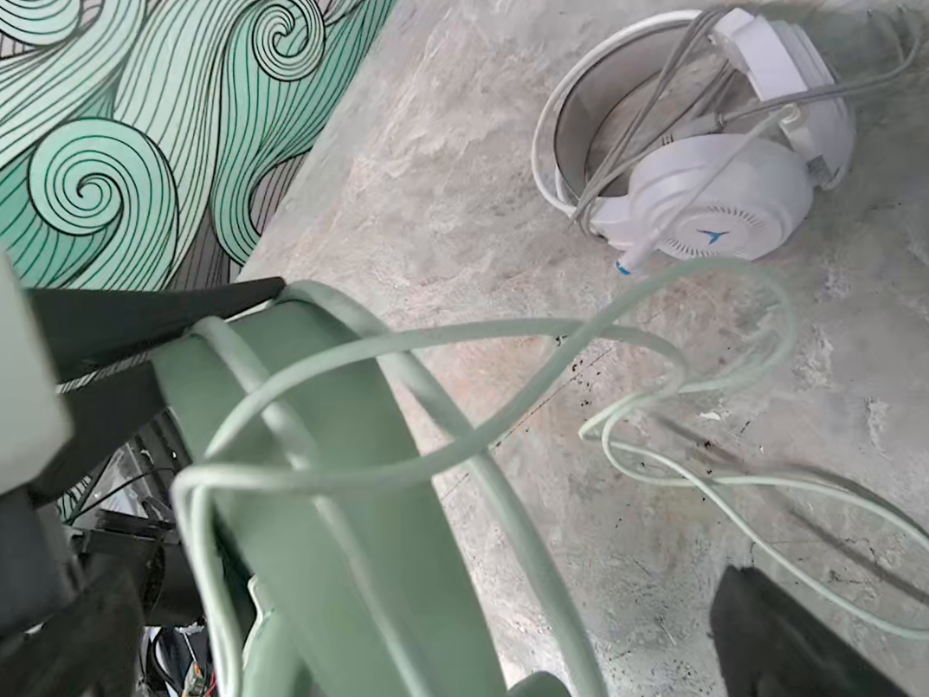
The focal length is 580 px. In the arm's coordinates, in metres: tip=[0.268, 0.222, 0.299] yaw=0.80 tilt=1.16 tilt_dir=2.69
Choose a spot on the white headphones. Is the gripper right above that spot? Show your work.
White headphones: pixel (715, 197)
Where the gripper would land: (758, 656)
Gap right in the picture ~ 0.052 m, after correcting for the viewing angle (in raw pixels, the point is left of the landing spot)
Gap up in the picture ~ 0.197 m
Picture right, in the arm's axes = (cos(yaw), sin(yaw)) = (cos(0.80), sin(0.80)) = (0.697, 0.717)
Picture up, in the arm's axes = (-sin(yaw), cos(yaw)) = (-0.717, 0.697)
Move = gap right * picture right + gap up * picture up = 0.052 * (0.697, 0.717) + 0.197 * (-0.717, 0.697) = (-0.105, 0.175) m
Goal = tip + move = (0.268, 0.222) + (-0.105, 0.175) = (0.163, 0.397) m
Length of the move = sqrt((-0.105)**2 + 0.175**2) = 0.204 m
Lined up (within 0.02 m)? 0.204 >= 0.02, so no
